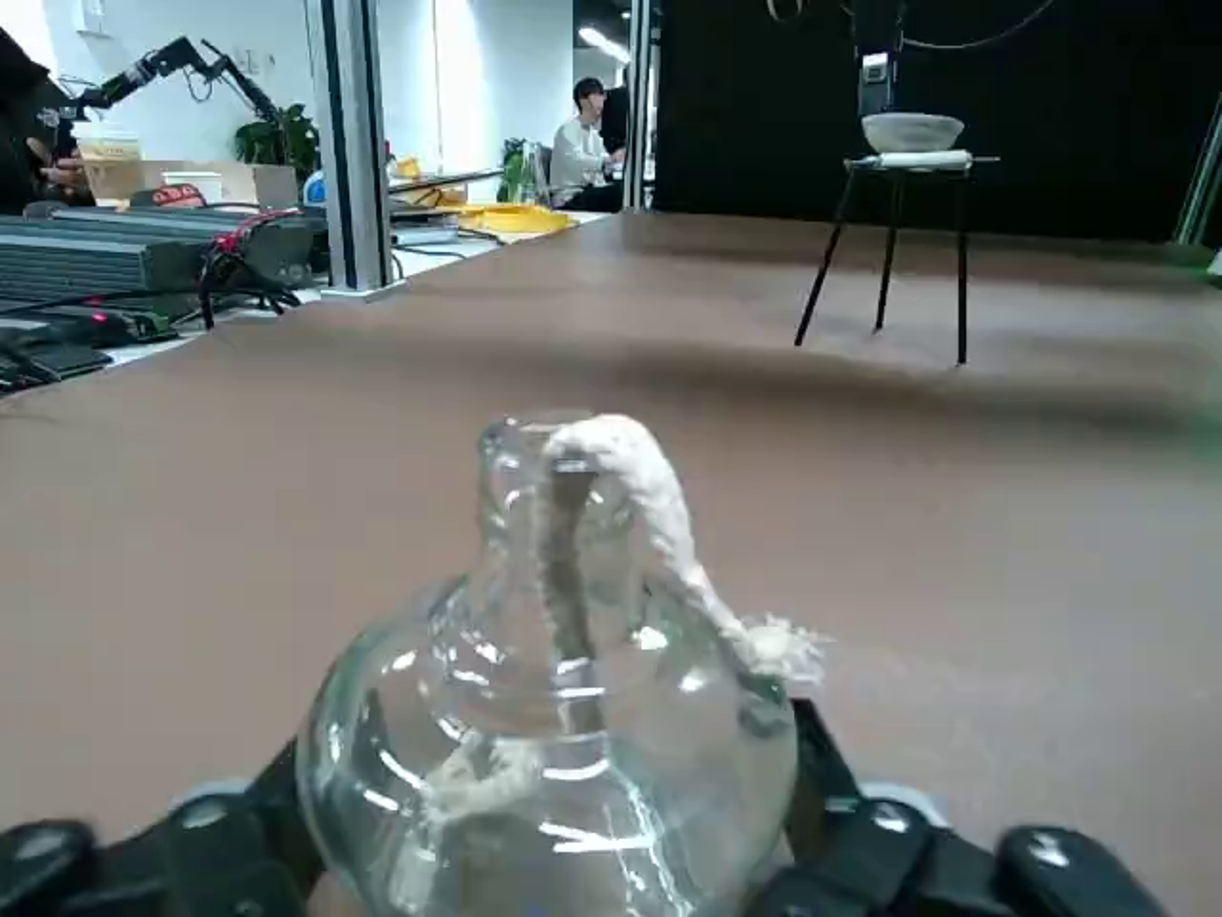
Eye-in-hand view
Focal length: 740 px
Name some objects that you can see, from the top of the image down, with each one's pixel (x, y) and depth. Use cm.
1. white ceramic bowl: [886, 132]; 48.2 cm
2. cardboard box: [109, 182]; 110.4 cm
3. yellow plastic object: [491, 218]; 126.2 cm
4. black electronic device: [195, 245]; 56.2 cm
5. black electronic device: [35, 266]; 53.8 cm
6. black electronic device: [98, 325]; 49.2 cm
7. black electronic device: [33, 329]; 47.2 cm
8. black electronic device: [29, 358]; 40.7 cm

